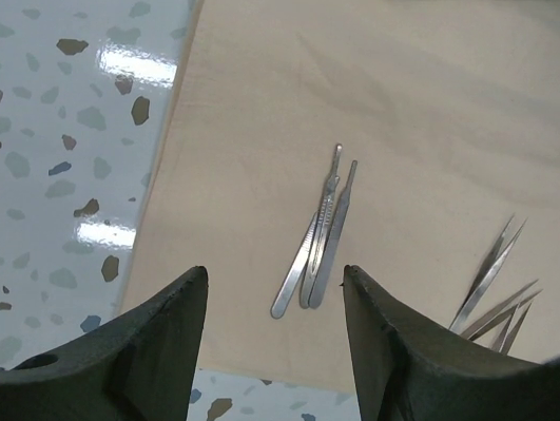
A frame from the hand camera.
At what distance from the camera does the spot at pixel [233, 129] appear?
12.1 inches

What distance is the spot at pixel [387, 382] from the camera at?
3.2 inches

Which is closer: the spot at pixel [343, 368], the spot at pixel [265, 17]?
The spot at pixel [265, 17]

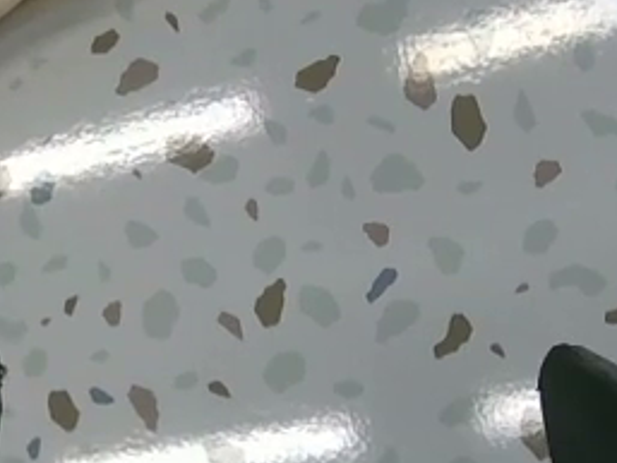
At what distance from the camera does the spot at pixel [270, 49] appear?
14.7 inches

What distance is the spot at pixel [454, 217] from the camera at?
14.1 inches

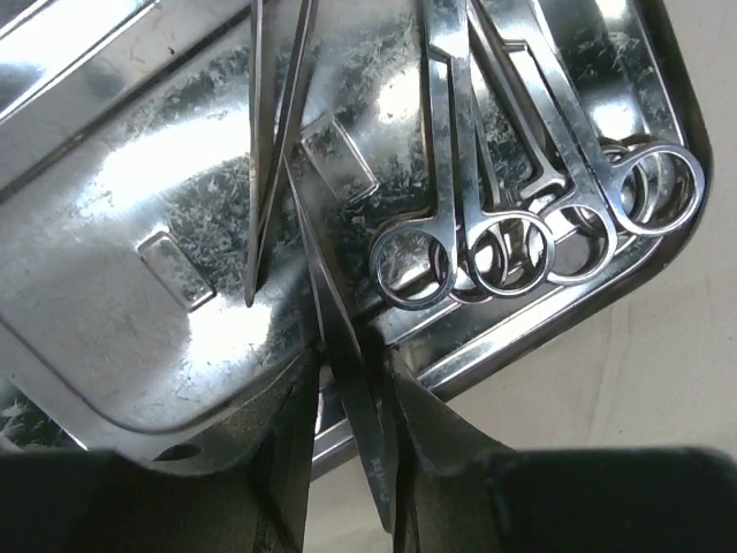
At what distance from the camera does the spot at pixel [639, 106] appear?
5.1 inches

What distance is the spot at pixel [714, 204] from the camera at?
5.6 inches

